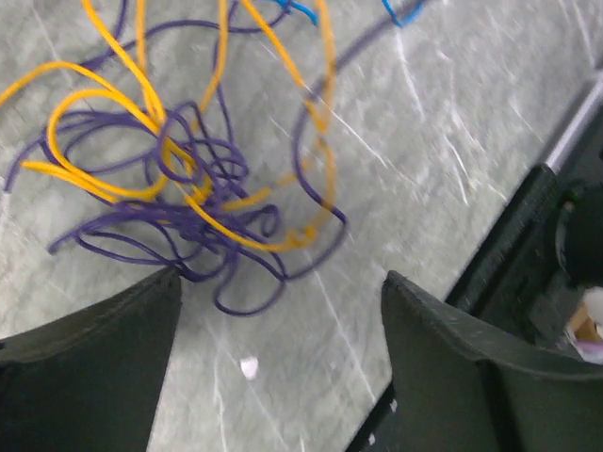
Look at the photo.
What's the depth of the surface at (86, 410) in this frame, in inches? 3.2
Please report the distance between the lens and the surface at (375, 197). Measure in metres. 0.204
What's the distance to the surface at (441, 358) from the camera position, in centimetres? 8.7
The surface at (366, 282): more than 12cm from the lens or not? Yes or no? Yes.
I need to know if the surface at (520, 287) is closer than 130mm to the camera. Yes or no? No.
